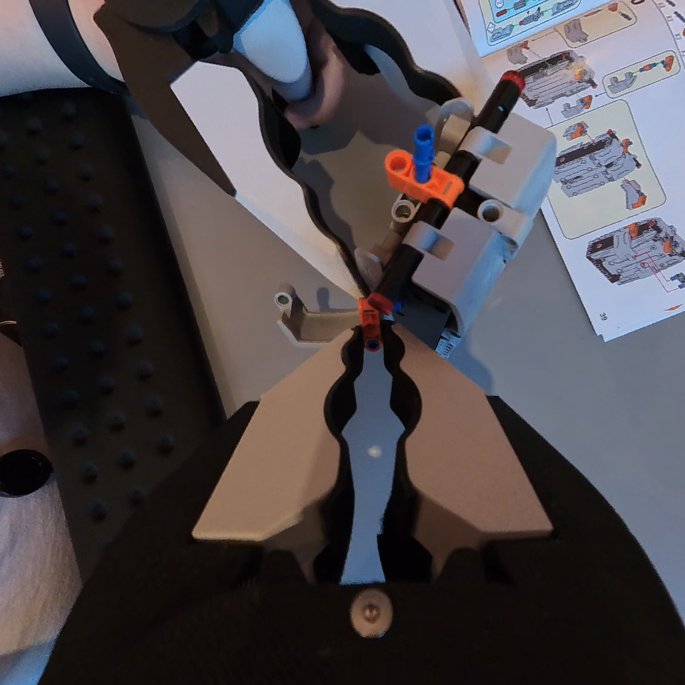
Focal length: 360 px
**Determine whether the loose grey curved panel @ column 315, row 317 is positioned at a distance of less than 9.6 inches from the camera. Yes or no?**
Yes

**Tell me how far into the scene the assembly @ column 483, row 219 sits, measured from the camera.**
4.1 inches

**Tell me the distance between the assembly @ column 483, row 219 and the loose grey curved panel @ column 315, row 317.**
3.4 inches

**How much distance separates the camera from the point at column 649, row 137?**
7.7 inches

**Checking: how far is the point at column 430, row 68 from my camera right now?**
4.8 inches

